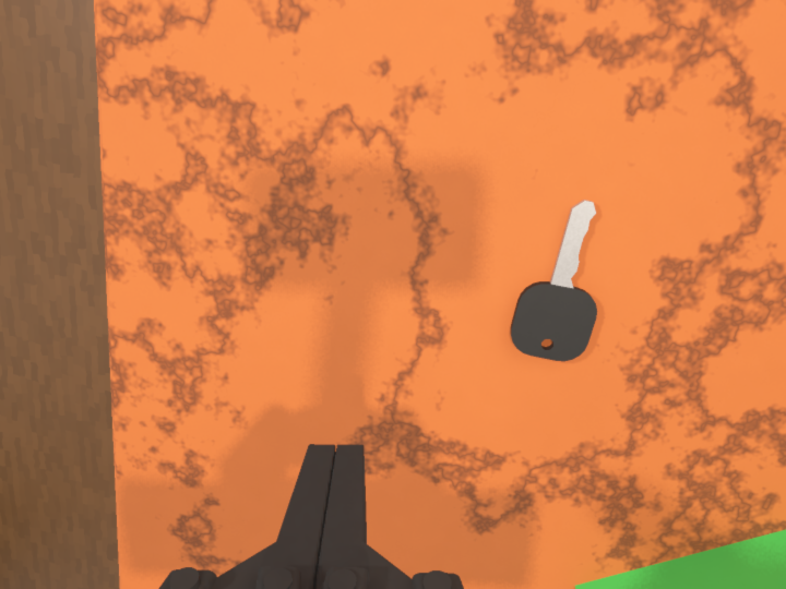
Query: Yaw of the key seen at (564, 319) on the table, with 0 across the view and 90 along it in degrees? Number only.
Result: 80
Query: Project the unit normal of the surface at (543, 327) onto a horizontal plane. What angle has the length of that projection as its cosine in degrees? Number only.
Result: 90
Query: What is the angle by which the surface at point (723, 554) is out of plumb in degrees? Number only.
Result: 0
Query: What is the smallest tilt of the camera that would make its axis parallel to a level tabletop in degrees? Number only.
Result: 70
